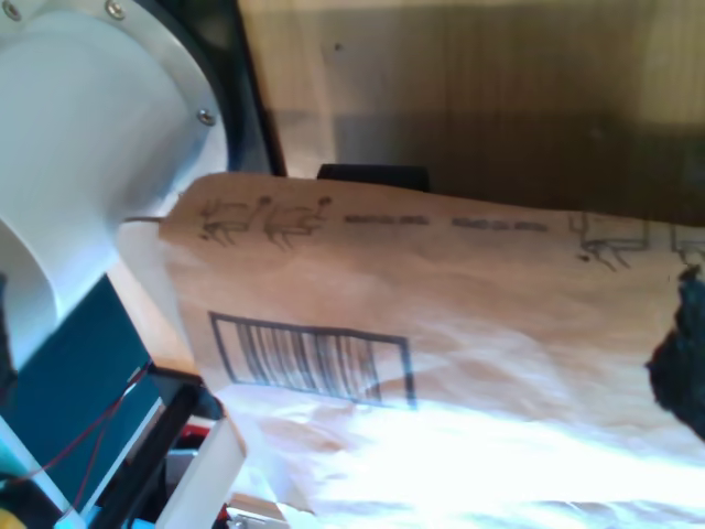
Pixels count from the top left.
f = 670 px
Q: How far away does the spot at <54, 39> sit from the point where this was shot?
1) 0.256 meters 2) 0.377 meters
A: 1
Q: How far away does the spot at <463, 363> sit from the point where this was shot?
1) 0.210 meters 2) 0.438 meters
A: 1
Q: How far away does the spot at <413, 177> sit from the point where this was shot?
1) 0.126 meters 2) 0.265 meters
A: 2
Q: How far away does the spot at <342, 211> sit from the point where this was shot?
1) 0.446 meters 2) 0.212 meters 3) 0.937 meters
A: 2
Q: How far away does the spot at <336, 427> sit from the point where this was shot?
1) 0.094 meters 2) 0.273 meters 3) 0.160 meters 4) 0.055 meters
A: 2
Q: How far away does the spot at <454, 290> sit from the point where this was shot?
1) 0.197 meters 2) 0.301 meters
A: 1
